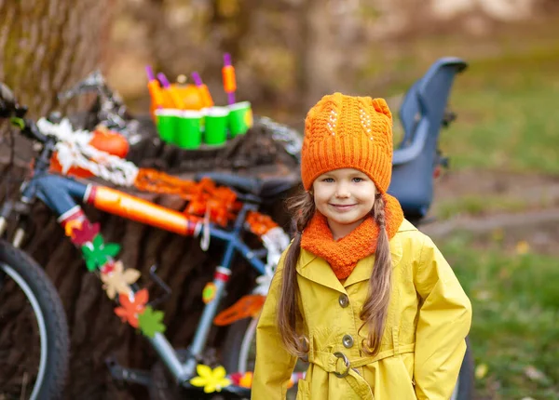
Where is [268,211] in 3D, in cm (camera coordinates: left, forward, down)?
(5, 339, 5)

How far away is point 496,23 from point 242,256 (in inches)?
546

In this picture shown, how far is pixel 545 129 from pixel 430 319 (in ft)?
25.0

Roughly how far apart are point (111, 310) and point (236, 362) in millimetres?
567

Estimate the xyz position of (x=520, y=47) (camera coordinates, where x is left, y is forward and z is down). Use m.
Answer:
(-4.58, 15.15, -2.90)

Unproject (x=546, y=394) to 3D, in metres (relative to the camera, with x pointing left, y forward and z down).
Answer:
(-1.18, 3.53, 0.86)

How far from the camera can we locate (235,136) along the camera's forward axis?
11.8 feet

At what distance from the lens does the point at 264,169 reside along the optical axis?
3443mm

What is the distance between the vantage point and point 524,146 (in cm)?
862

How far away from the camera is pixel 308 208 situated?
7.82 feet

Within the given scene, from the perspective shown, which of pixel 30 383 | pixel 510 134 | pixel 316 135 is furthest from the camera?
pixel 510 134

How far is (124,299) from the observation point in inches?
120

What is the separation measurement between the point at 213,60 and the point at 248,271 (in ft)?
24.9

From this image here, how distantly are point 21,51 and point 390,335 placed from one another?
8.89ft

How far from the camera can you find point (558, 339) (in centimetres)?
406

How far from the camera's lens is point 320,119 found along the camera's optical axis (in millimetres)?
2225

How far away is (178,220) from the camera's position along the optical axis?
123 inches

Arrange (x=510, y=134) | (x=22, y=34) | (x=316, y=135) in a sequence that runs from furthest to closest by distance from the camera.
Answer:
(x=510, y=134), (x=22, y=34), (x=316, y=135)

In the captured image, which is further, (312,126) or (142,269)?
(142,269)

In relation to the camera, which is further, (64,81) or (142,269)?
(64,81)

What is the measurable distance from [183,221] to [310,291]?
0.96 meters

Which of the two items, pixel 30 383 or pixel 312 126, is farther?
pixel 30 383

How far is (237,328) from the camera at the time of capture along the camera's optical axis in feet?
11.0
